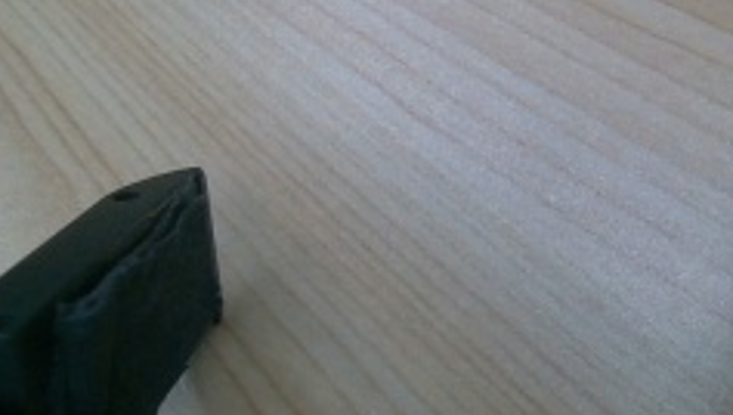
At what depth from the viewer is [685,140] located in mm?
105

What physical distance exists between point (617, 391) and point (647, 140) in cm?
4.1

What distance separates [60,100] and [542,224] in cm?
8.4

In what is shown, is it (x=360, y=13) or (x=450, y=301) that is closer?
(x=450, y=301)

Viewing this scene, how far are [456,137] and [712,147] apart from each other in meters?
0.043

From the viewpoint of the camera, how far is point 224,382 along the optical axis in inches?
3.99

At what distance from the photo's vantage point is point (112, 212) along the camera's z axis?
7.8 centimetres

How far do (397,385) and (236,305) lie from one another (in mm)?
27

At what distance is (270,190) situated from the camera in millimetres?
111

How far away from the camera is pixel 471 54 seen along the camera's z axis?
0.380 feet

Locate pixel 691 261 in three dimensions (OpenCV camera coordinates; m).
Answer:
(0.050, 0.009, 0.098)

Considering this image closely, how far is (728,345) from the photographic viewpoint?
0.093 m

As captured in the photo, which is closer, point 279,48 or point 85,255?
point 85,255

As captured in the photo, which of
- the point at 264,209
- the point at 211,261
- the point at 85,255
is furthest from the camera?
the point at 264,209

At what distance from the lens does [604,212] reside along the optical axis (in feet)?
0.337

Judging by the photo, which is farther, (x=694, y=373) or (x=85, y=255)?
(x=694, y=373)

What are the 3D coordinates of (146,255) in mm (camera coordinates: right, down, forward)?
(-22, 5, 72)

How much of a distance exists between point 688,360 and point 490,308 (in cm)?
2.9

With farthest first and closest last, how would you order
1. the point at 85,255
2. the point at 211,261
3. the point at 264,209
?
the point at 264,209 → the point at 211,261 → the point at 85,255

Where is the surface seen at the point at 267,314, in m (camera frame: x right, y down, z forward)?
(-0.014, 0.015, 0.104)

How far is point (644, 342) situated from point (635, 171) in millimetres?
27

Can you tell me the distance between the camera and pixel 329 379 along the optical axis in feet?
0.327

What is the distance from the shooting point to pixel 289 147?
0.114m
